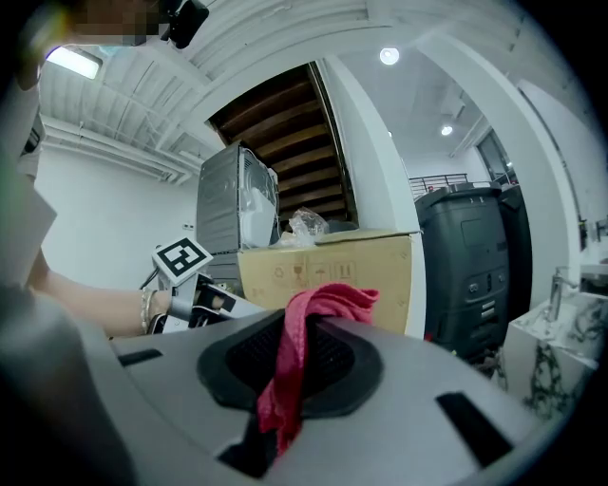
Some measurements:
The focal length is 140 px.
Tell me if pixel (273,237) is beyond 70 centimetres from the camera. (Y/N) Y
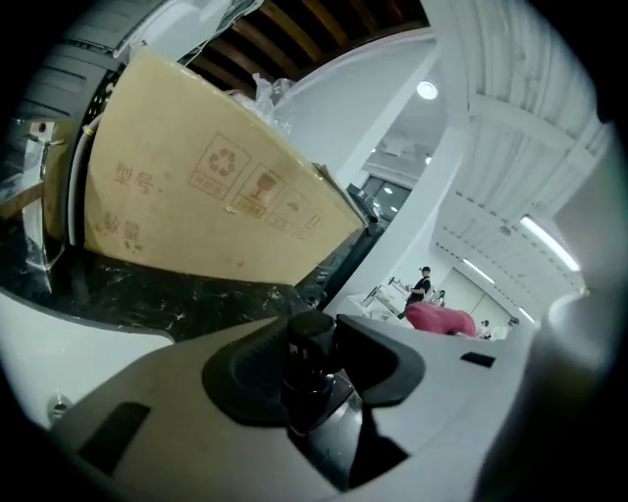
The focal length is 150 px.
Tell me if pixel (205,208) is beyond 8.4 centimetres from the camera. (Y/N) Y
